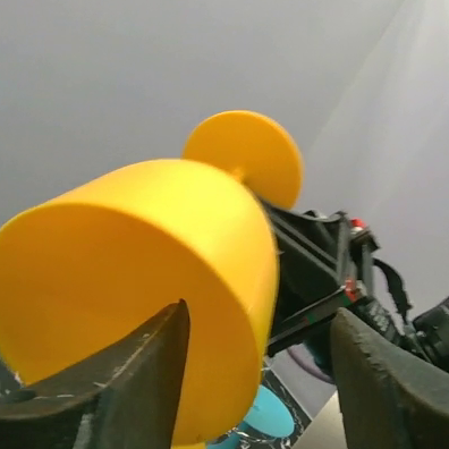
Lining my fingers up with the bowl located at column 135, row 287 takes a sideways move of 3.3 cm to the left.
